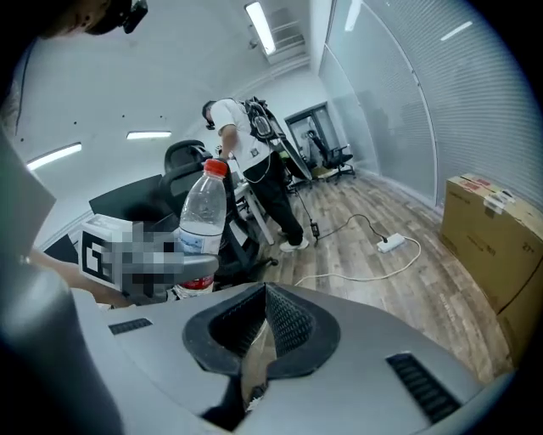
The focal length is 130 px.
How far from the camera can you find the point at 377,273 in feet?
2.14

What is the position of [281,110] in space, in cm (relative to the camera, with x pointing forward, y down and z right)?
(248.8, -258.4, 27.8)

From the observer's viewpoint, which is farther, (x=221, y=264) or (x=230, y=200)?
(x=230, y=200)

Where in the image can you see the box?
[488, 242]

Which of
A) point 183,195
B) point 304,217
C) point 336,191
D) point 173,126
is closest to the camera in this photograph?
point 183,195

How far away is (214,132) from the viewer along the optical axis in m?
2.89

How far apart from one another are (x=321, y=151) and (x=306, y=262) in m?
2.15

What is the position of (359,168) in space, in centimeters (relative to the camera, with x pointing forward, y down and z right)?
(231.5, -108.7, 192.1)

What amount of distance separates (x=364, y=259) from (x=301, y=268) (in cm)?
49.5

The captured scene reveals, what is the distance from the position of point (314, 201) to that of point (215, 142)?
2.98m

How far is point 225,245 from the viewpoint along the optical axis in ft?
2.44

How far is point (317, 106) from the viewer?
7.831 feet

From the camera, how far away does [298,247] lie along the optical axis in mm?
1253

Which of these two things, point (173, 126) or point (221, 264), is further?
point (173, 126)

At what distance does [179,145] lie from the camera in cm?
50.8

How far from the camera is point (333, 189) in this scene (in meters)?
2.09

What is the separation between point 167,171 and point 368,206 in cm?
180.2

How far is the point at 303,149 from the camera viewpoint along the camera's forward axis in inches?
107.84
